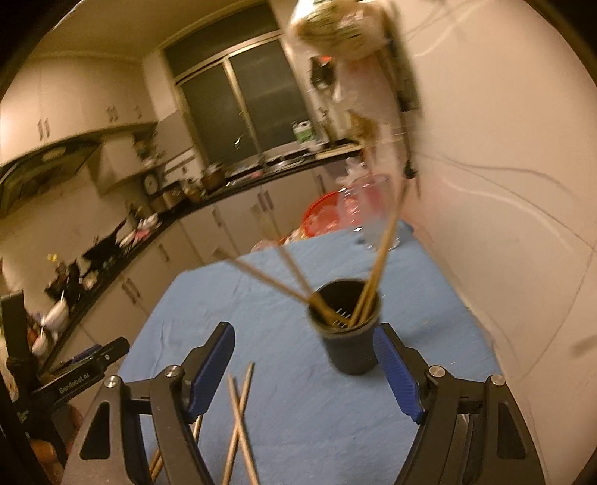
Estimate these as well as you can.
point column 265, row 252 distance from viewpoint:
624 mm.
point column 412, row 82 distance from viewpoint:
359 mm.
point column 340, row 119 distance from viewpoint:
1528 mm.
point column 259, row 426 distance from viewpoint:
233 mm.
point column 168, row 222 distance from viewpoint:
1456 mm.
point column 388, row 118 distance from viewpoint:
507 mm.
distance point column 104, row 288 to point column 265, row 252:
943 mm.
